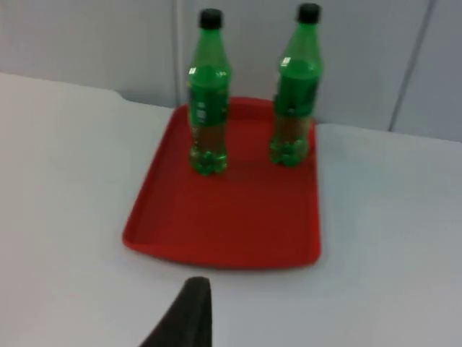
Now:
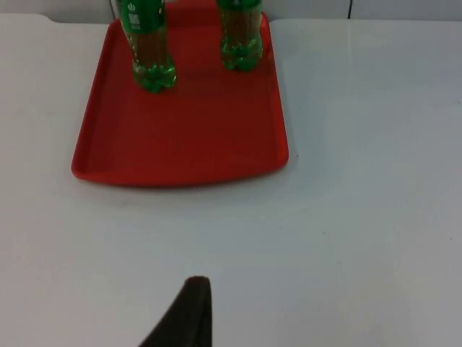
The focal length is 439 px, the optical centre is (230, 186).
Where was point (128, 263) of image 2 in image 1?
hidden
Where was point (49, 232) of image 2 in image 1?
[92, 292]
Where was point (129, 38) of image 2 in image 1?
[194, 128]
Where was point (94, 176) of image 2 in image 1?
[141, 245]
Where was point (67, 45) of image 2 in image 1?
[134, 122]
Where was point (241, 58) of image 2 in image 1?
[286, 155]
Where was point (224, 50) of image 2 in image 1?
[272, 146]
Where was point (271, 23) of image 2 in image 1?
[317, 126]
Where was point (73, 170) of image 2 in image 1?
[122, 238]
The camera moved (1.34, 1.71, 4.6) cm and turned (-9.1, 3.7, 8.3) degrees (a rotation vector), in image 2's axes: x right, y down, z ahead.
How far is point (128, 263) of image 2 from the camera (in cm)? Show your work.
Same point in image 1: hidden, so can't triangulate
Depth by eye ≈ 44.4 cm
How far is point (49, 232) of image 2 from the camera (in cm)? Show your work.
Same point in image 1: (92, 292)
Lens distortion: small
Without the rotation = (92, 292) rotated by (9.1, -3.7, -8.3) degrees = (76, 243)
Shift in x = 76 − 49 = 27 px
Pixels from centre = 76 − 230 = -154 px
Depth = (focal length × move right − pixels from centre × move ahead) / shift = (439 × 1.34 − (-154) × 4.6) / 27 = (588.26 − (-708.4)) / 27 = 1296.66 / 27 = 48.0 cm
